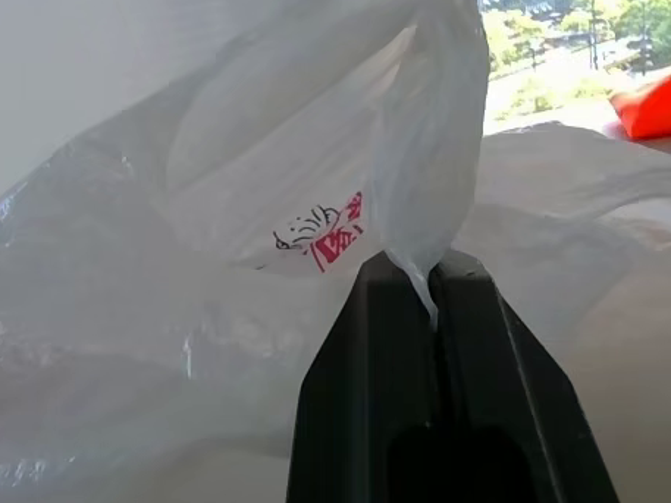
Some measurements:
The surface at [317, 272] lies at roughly 12.5 cm from the camera.
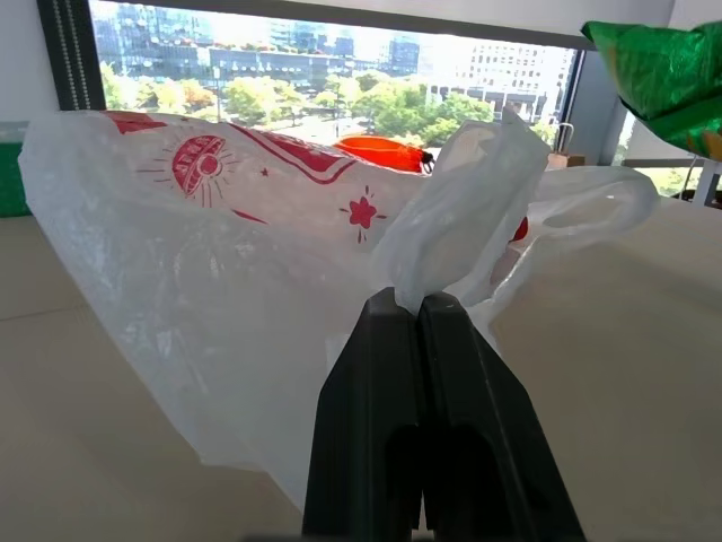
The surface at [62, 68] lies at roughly 65.0 cm from the camera.
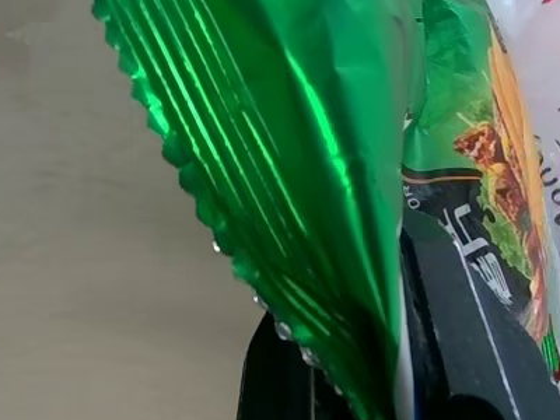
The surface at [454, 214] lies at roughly 10.3 cm from the camera.
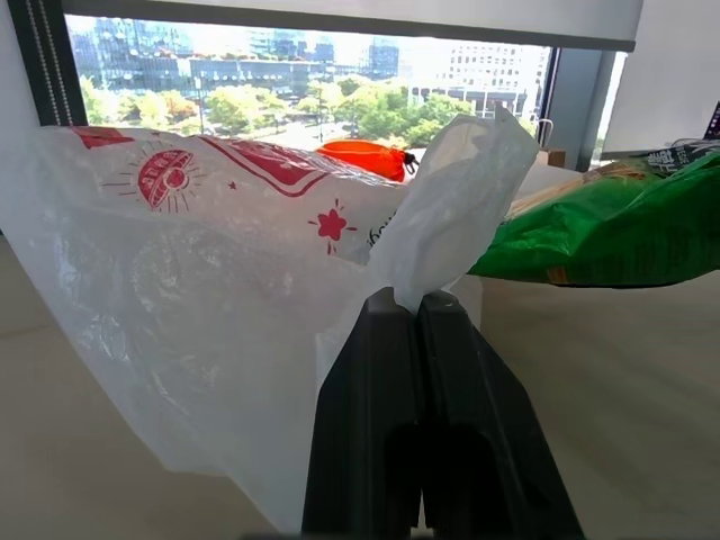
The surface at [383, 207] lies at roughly 16.7 cm from the camera.
